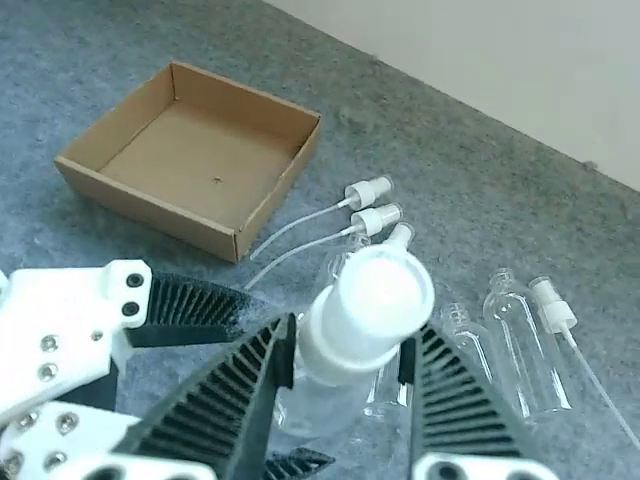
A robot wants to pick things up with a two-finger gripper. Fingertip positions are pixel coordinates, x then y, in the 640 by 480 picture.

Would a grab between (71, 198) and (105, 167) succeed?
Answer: No

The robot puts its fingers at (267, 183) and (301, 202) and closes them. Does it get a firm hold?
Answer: Yes

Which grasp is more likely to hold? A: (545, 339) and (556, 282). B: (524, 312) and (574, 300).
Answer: B

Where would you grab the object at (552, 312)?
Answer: [[530, 312], [567, 300]]

